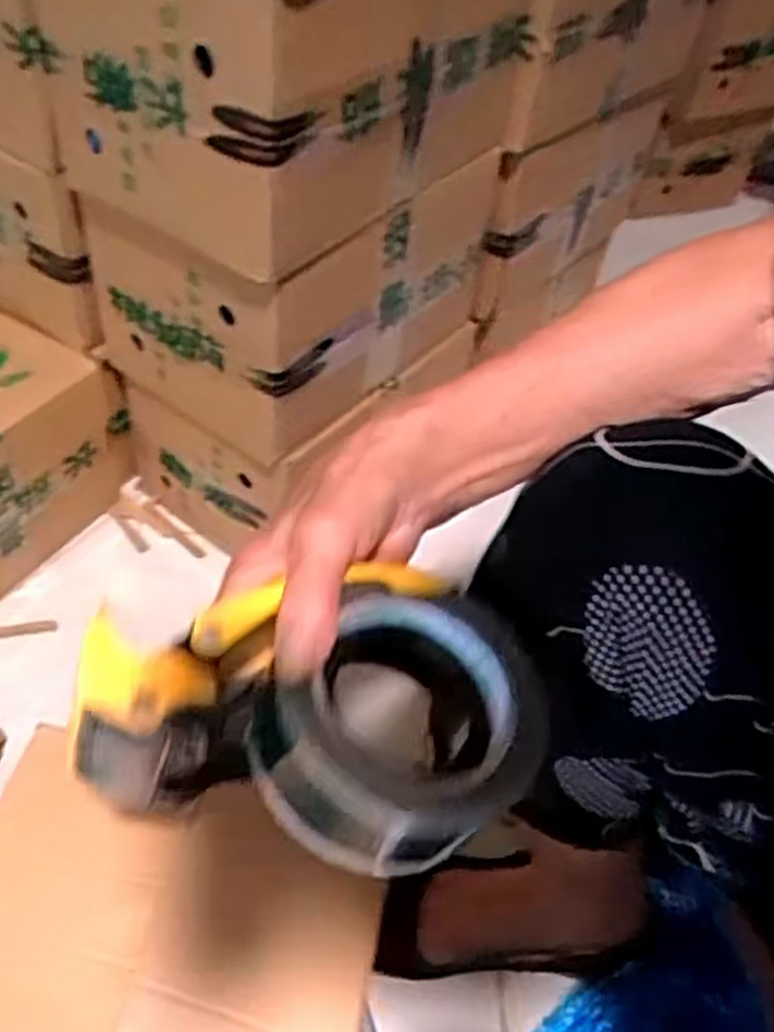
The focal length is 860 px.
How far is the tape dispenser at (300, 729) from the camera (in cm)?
33.5
